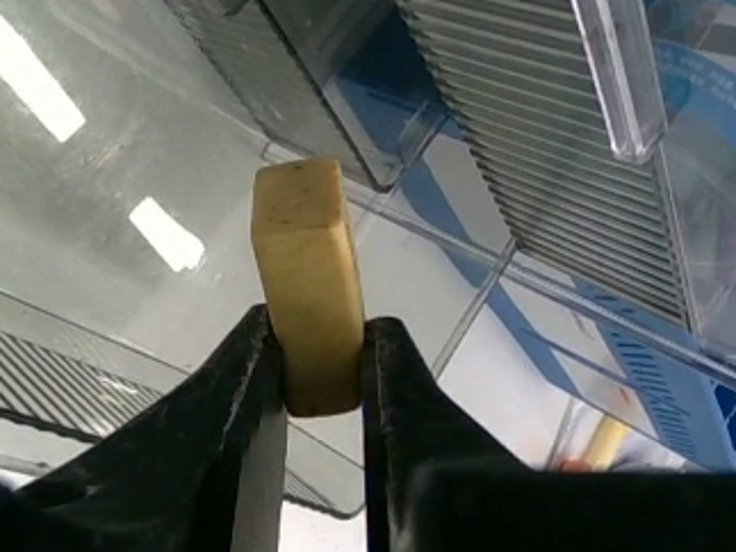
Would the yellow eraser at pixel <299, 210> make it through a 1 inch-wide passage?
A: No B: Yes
B

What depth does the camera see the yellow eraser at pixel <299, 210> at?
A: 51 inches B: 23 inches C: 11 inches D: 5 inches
D

